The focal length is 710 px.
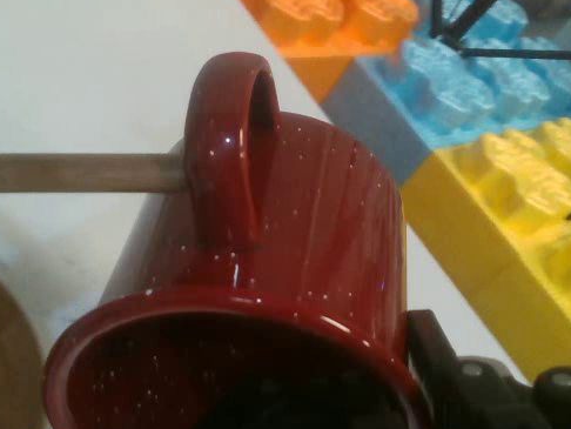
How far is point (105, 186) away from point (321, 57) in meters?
0.671

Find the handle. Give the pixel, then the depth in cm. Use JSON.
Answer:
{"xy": [232, 141], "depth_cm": 13.6}

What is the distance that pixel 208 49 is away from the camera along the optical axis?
534mm

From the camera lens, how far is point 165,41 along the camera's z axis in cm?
51.2

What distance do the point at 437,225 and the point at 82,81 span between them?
503 millimetres

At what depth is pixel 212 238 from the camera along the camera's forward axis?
0.145 m

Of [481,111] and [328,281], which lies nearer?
[328,281]

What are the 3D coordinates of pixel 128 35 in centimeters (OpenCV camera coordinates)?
(-10.8, -12.3, 49.4)

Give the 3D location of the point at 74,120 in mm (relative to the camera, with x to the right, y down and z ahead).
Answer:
(-123, -55, 415)

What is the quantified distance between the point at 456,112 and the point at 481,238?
0.499ft

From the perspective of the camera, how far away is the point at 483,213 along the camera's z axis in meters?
0.789

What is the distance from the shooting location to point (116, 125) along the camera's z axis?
1.411 ft

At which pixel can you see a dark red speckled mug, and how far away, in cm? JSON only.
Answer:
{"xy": [296, 246], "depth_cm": 15.1}

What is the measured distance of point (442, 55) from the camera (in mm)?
898

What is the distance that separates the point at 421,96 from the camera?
0.834m

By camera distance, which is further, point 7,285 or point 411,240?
point 411,240

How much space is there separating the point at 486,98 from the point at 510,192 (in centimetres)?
15.6

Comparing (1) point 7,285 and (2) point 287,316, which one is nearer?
(2) point 287,316

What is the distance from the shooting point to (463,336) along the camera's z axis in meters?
0.469
